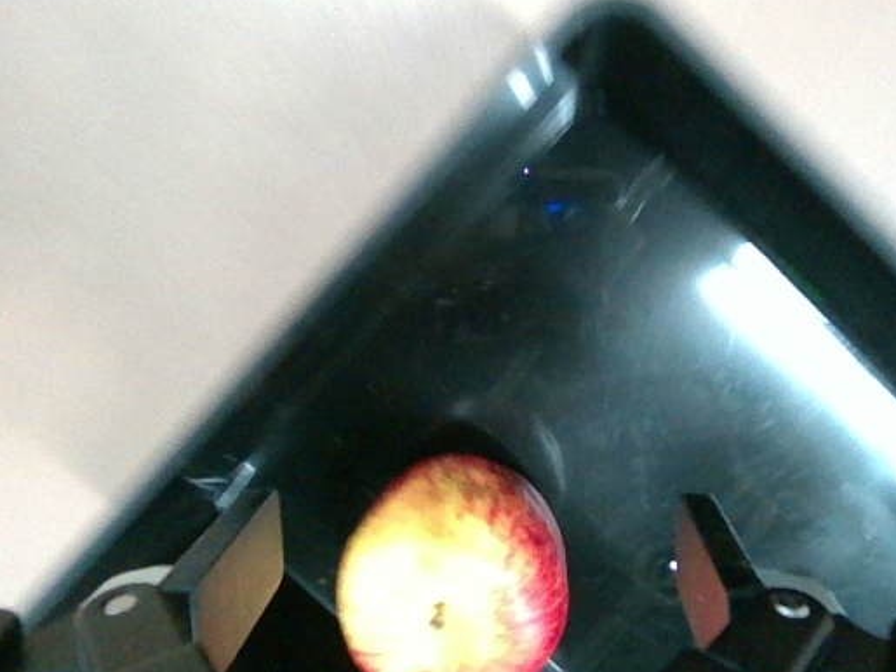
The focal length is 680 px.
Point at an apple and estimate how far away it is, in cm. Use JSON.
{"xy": [454, 570], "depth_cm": 19.7}
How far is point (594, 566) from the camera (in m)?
0.263
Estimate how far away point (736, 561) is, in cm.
12.0
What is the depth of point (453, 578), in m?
0.197
